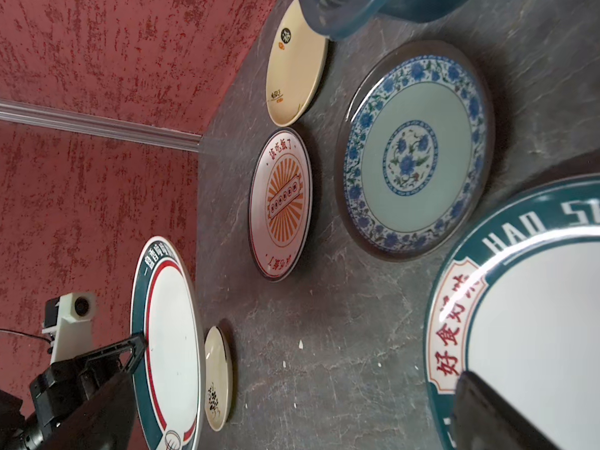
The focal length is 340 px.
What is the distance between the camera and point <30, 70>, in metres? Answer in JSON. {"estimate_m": 0.66}
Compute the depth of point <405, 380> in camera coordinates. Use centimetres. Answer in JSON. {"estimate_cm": 26}
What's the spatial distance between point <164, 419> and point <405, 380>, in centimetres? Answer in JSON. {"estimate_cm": 22}
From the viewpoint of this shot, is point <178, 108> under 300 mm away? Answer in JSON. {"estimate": false}
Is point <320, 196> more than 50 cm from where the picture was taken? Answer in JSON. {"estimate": false}
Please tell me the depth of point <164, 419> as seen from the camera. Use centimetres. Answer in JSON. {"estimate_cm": 32}
